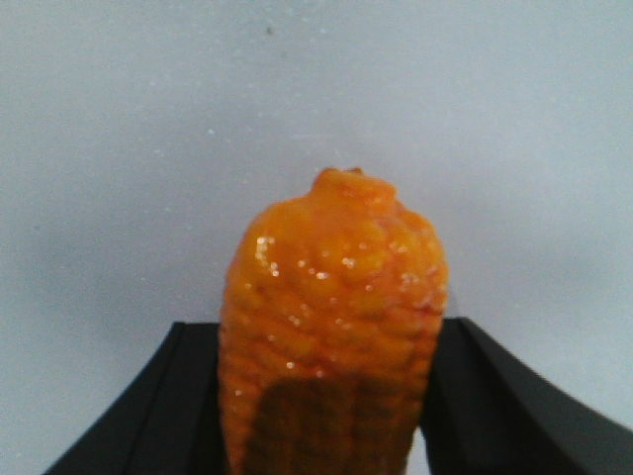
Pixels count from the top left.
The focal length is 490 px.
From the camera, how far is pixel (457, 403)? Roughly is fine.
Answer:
I'd say 9 centimetres.
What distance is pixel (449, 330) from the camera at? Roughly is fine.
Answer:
Pixel (449, 330) sits about 11 centimetres away.
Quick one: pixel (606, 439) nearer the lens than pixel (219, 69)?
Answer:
Yes.
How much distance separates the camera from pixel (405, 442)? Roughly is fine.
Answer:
I'd say 9 centimetres.
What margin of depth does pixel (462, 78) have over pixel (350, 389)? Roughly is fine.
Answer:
By about 4 centimetres.
